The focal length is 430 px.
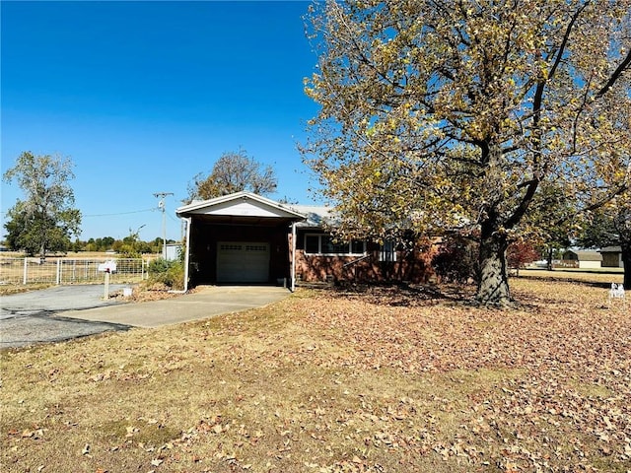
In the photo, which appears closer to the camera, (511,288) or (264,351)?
(264,351)

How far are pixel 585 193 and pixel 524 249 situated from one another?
547 inches

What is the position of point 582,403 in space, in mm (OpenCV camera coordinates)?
(3220, 2018, 5160)

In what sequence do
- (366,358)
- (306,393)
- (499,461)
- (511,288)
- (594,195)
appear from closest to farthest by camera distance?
1. (499,461)
2. (306,393)
3. (366,358)
4. (594,195)
5. (511,288)

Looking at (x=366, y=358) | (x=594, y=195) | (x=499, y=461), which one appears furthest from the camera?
(x=594, y=195)

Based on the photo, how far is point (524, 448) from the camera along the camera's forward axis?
409 cm

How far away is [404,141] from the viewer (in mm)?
10562

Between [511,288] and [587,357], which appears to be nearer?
[587,357]

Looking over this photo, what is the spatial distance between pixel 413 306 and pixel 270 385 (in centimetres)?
778

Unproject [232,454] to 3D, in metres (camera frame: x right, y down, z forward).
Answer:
(-0.76, 1.99, 3.90)

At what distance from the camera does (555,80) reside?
459 inches

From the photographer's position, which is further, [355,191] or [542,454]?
[355,191]

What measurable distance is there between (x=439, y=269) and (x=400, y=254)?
6.73ft

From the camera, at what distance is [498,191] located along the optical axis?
10.2 metres

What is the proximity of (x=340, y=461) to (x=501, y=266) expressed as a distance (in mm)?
10182

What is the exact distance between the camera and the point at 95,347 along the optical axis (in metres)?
7.32

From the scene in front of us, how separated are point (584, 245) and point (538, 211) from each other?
17.5 m

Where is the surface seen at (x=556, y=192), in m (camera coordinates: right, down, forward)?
(6.32, -1.15, 11.21)

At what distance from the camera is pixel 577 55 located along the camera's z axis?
10891mm

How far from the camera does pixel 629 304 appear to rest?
13602 mm

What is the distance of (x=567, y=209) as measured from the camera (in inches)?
438

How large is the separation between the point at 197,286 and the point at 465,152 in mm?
11830

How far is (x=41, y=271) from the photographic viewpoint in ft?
76.4
